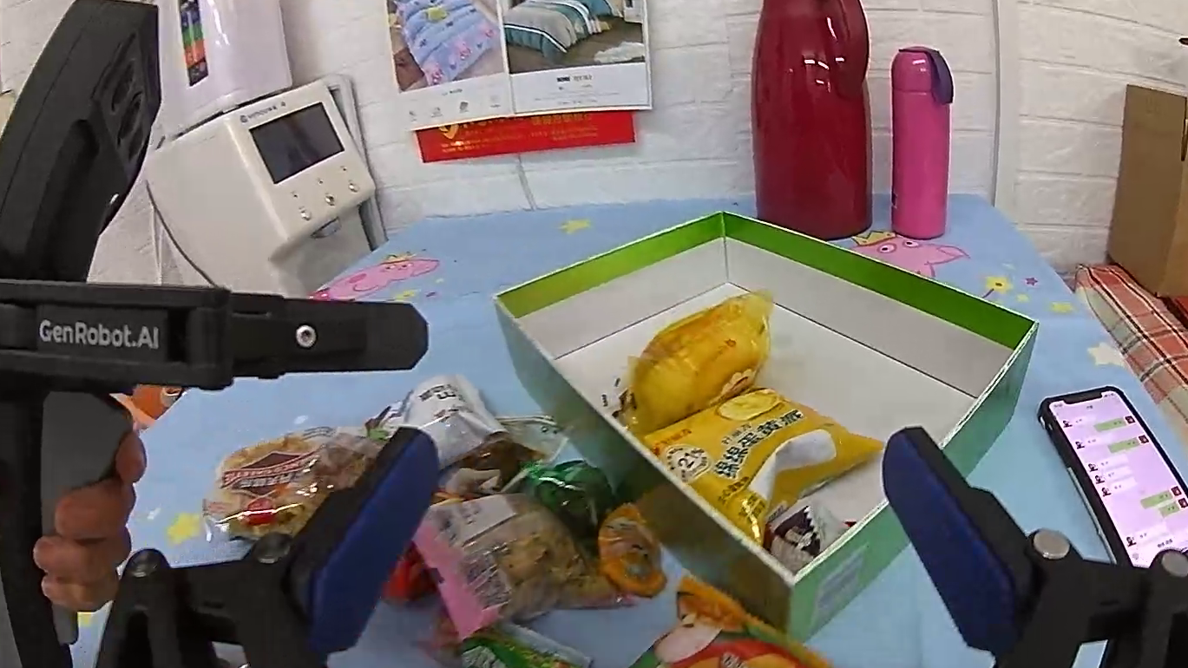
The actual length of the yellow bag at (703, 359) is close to 8.8 cm.
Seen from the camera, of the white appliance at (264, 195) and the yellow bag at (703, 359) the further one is the white appliance.
